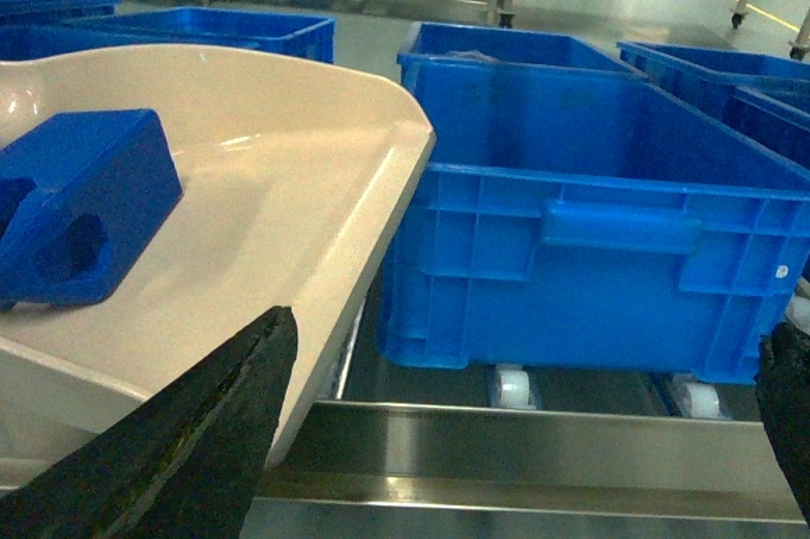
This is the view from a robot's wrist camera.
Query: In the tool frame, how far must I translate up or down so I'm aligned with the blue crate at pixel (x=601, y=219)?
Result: down: 0.114 m
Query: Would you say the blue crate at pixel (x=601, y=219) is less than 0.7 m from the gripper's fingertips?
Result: yes
